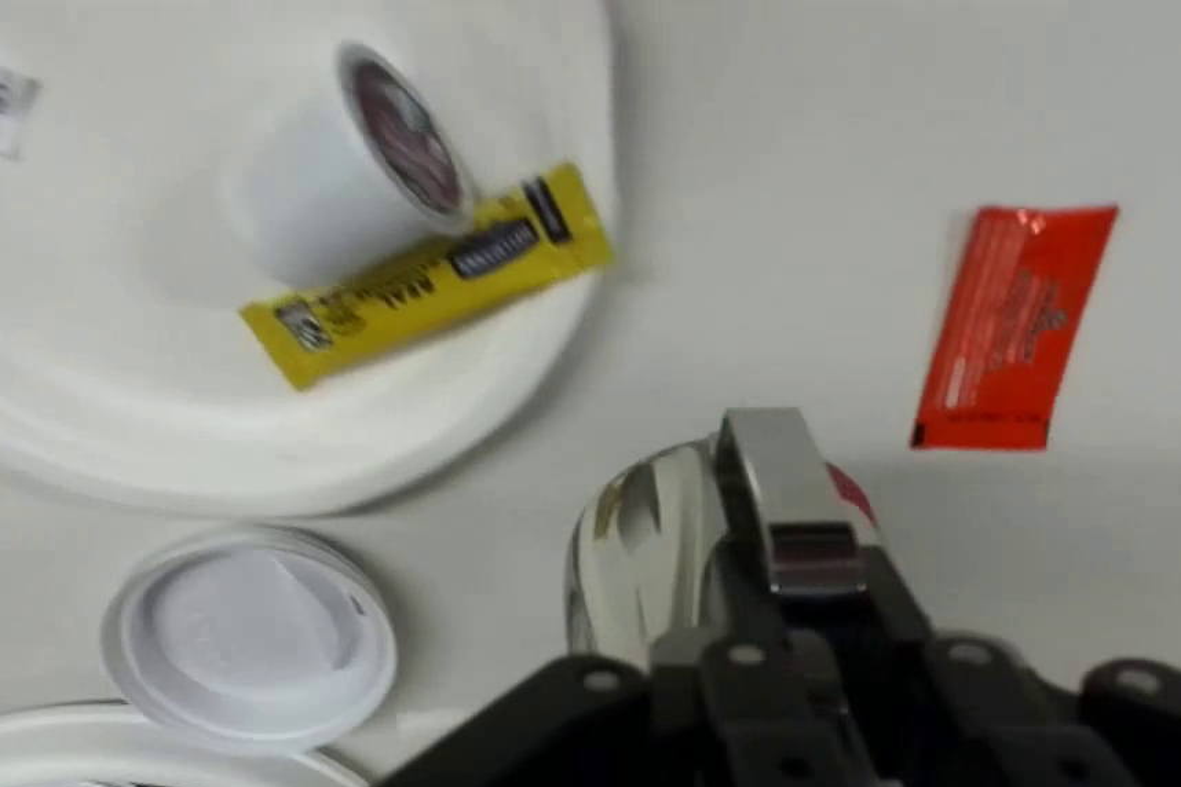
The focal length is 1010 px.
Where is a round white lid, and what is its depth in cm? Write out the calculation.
Pixel: (248, 634)
Endpoints: (101, 634), (398, 646)
Size in pixels = sqrt((398 - 101)**2 + (646 - 634)**2) = 297 px
Actual size ~ 9.6 cm
Distance from the camera = focal length * actual size / size in pixels = 1010 * 9.6 / 297 = 32.6 cm
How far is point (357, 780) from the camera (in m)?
0.378
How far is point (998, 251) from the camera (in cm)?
31.5
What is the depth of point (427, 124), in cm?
26.8
